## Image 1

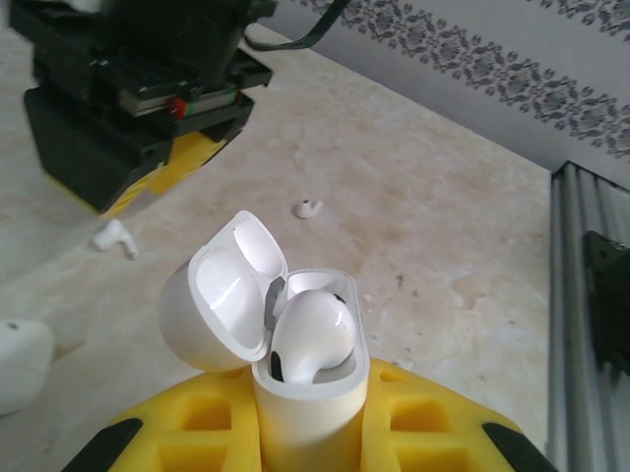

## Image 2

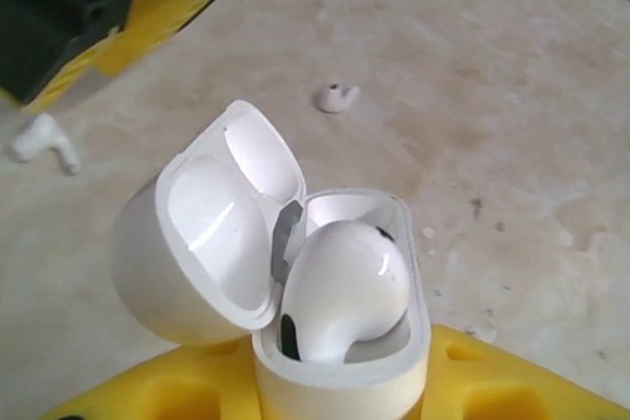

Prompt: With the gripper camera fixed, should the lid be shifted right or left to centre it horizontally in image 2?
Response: right

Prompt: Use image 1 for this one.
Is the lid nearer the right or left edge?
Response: left

